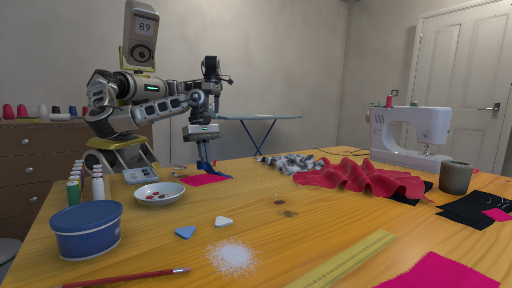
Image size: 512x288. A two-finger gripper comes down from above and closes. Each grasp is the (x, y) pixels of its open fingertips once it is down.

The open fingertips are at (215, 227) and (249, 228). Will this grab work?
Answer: No

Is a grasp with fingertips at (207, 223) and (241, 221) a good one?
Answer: Yes

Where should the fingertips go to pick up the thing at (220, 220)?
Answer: [[209, 223], [239, 222]]

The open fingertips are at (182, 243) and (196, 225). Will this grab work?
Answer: Yes

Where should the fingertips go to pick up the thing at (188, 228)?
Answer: [[169, 235], [202, 231]]

